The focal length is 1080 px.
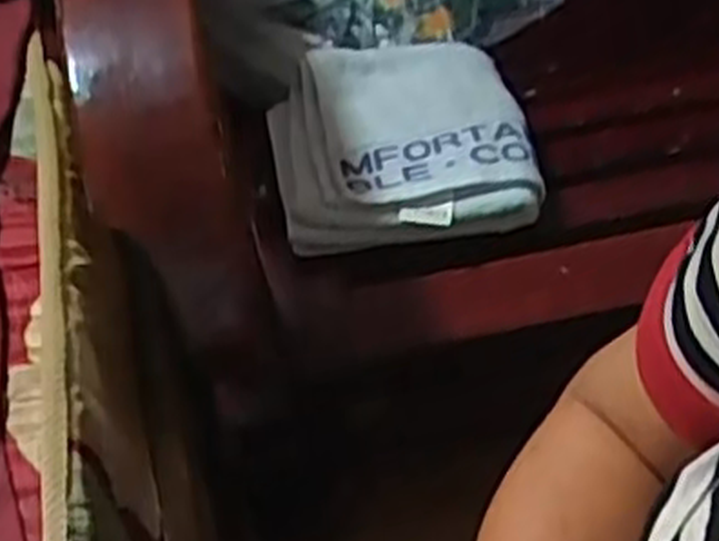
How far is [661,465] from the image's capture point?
0.393m

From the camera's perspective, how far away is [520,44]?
2.918 ft

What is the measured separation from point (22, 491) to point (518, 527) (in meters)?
0.267

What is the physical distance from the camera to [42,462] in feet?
1.790

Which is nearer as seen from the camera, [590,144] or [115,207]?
[115,207]

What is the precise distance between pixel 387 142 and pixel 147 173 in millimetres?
227

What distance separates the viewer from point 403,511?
861 millimetres

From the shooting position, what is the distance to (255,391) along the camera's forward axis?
710mm

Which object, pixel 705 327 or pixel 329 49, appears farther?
pixel 329 49

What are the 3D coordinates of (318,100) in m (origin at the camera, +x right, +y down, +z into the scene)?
(-0.029, -0.120, 0.770)

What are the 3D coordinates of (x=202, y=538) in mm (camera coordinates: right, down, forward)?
(-116, 198, 797)

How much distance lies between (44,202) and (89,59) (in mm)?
95

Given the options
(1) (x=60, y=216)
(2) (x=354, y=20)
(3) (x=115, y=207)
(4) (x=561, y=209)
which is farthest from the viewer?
(2) (x=354, y=20)

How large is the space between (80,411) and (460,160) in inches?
11.67

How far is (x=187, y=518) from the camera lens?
0.778m

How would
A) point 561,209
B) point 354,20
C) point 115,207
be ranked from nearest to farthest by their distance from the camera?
point 115,207 → point 561,209 → point 354,20

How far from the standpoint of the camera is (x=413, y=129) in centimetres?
73.7

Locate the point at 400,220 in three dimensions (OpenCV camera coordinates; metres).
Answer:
(0.027, -0.033, 0.711)

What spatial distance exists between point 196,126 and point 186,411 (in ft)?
0.732

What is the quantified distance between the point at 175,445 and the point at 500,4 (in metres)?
0.447

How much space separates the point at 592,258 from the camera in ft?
2.364

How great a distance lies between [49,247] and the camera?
0.636 meters
